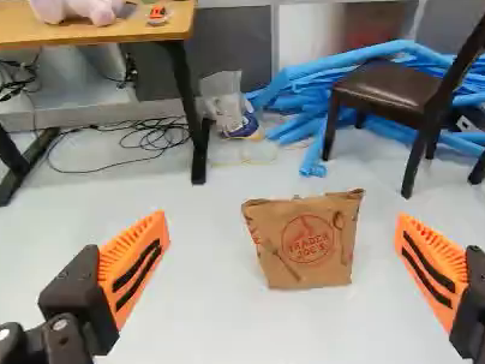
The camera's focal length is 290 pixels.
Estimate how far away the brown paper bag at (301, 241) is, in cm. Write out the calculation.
Physical span ≈ 33.2 cm
Edges: (254, 246), (354, 236)
Apparent span = √((354 − 254)² + (246 − 236)²) = 100 px
Depth = focal length × physical span / apparent span = 290 × 33.2 / 100 = 96.3 cm
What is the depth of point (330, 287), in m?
1.015
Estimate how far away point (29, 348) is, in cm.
10.2
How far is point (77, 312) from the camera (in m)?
0.111
